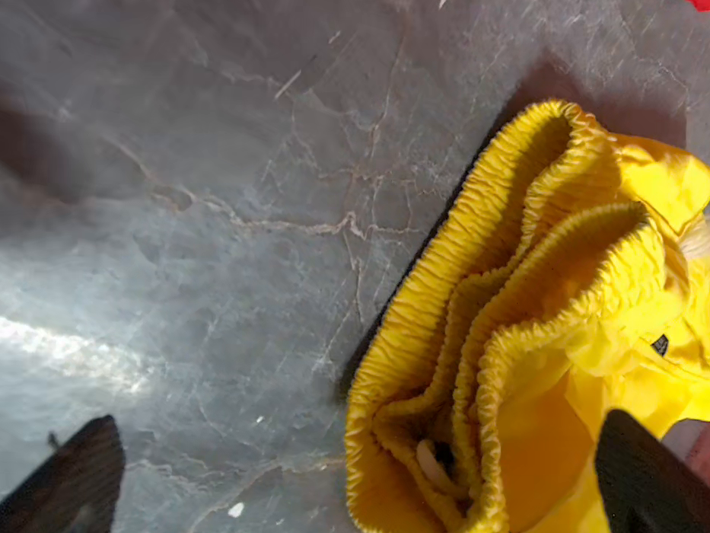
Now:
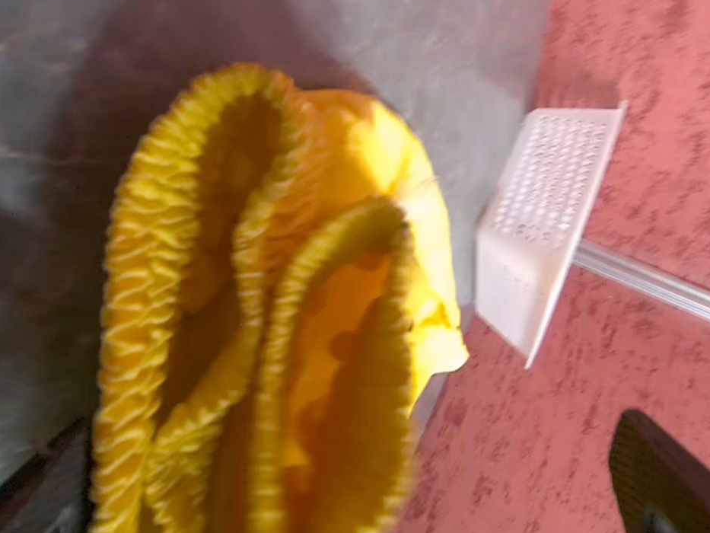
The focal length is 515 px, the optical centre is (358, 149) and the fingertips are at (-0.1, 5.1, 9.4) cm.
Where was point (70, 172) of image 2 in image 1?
[404, 236]
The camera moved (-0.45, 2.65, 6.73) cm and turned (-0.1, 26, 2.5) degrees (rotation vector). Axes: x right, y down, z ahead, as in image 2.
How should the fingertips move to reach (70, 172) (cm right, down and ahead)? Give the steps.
Match in image 1: (404, 236)
Lens distortion: small
Without the rotation = (404, 236) rotated by (0.1, -26, -2.5) degrees = (166, 244)
Disparity in x = 166 - 70 = 96 px
Pixels from centre = 166 - 358 = -192 px
Depth = (focal length * move right - pixels from centre * move ahead) / disparity = (515 * (-0.45) - (-192) * 6.73) / 96 = (-231.75 - (-1292.16)) / 96 = 1060.41 / 96 = 11.0 cm
Right of the camera = (x - centre x) * depth / focal length = (70 - 358) * 11.0 / 515 = -6.2 cm
Down from the camera = (y - centre y) * depth / focal length = (172 - 149) * 11.0 / 515 = 0.5 cm
From the fingertips = (right, down, depth) - fingertips = (-6.2, 0.5, 11.0) - (-0.1, 5.1, 9.4) = (-6.1, -4.6, 1.6) cm
Would closing now pinch that exact spot? no
